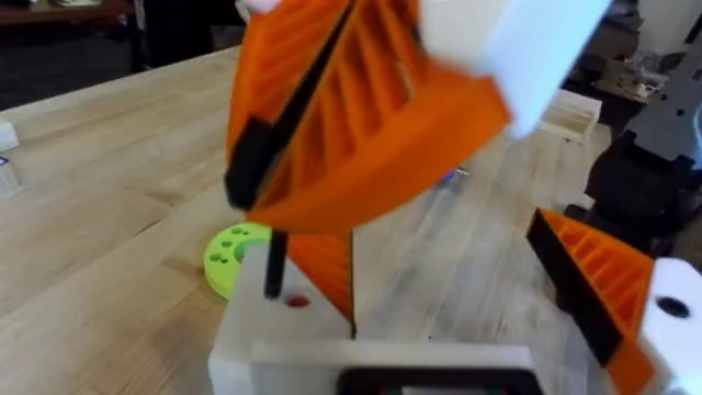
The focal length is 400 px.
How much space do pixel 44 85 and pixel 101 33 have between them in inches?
38.24

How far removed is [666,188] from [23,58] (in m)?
3.155

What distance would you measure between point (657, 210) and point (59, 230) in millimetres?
554

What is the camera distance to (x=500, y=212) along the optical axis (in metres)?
0.513

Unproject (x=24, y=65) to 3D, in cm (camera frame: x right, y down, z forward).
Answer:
(-188.7, -79.5, 233.1)

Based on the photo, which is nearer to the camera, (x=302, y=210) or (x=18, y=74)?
(x=302, y=210)

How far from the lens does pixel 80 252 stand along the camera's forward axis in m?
0.356

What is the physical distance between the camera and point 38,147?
1.537 feet

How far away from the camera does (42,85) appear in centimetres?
217.6

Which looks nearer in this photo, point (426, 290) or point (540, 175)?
point (426, 290)

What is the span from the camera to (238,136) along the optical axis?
0.422ft

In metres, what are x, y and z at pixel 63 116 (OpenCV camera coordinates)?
(-0.379, -0.113, 0.532)

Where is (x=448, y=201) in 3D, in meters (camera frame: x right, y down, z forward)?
(0.129, 0.000, 0.516)

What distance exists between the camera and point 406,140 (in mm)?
95

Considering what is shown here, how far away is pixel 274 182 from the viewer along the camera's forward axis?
0.383 ft

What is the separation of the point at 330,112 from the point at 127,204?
0.381 metres

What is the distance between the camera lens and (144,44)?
229.9cm

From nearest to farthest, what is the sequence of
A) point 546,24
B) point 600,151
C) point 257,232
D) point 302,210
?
point 546,24 → point 302,210 → point 257,232 → point 600,151

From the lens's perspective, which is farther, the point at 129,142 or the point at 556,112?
the point at 556,112

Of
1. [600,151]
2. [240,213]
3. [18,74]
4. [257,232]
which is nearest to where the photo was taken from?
[257,232]

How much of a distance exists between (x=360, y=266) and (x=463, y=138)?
31.1cm

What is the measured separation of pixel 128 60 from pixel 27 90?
2.171ft

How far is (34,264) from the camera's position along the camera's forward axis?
1.108ft
